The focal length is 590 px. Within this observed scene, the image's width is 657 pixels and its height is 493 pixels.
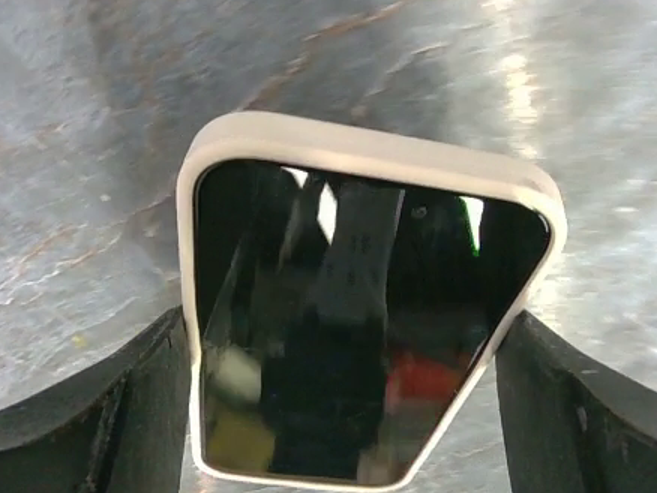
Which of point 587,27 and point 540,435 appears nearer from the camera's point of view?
point 540,435

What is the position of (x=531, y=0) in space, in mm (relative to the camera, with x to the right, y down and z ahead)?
(45, -55, 127)

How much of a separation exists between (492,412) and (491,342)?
94mm

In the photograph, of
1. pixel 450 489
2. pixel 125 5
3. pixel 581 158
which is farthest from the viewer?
pixel 450 489

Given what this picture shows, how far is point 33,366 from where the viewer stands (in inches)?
7.23

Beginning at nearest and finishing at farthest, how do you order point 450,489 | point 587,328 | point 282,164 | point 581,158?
1. point 282,164
2. point 581,158
3. point 587,328
4. point 450,489

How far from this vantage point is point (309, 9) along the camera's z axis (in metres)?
0.13

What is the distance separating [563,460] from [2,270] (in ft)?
0.48

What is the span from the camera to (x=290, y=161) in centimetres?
10.0

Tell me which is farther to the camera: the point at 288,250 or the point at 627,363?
the point at 627,363

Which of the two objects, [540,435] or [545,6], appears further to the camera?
[545,6]

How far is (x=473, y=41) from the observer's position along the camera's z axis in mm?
132

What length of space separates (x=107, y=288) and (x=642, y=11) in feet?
0.51

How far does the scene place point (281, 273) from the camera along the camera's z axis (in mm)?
121

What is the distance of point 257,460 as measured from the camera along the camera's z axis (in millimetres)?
174

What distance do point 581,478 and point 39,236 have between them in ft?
0.45

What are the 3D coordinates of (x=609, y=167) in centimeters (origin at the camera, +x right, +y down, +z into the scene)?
(7.6, -2.2, 15.5)

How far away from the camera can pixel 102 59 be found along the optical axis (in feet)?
0.42

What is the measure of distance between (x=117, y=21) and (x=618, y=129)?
0.404 ft

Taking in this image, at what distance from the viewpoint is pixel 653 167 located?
15.6cm

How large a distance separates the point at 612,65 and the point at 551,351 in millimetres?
75

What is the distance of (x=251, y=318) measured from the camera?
13.1 centimetres

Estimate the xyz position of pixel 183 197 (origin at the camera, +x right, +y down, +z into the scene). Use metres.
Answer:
(-0.026, -0.009, 0.106)
